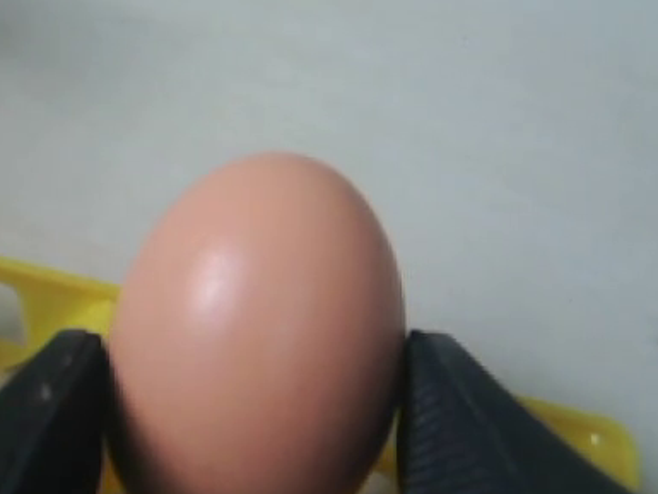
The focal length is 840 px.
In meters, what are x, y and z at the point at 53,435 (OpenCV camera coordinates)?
(-0.030, 0.020, 0.092)

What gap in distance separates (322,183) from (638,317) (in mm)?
128

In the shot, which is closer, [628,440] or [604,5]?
[628,440]

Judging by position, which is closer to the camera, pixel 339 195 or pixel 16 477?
pixel 16 477

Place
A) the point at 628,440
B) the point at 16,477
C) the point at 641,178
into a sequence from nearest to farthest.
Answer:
the point at 16,477, the point at 628,440, the point at 641,178

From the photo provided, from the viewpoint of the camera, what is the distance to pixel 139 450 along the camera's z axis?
0.359 feet

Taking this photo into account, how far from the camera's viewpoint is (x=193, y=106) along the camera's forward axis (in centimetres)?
20.9

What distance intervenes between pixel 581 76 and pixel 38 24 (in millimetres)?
149

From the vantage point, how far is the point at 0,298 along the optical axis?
17.2cm

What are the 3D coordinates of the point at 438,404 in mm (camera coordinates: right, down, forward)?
(13, 19, 104)

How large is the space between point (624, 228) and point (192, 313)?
5.94 inches

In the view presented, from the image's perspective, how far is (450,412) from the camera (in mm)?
100

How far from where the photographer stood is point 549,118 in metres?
0.232

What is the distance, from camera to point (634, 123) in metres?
0.237

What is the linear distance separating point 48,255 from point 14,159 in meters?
0.026

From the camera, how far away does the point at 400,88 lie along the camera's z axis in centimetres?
22.5

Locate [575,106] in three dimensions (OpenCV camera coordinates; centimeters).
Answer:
(6.7, -3.9, 23.5)

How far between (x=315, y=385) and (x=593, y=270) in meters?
0.132

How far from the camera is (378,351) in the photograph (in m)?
0.110

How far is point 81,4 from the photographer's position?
212mm

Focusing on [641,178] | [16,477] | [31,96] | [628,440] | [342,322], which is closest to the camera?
[16,477]

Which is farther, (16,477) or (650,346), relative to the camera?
(650,346)
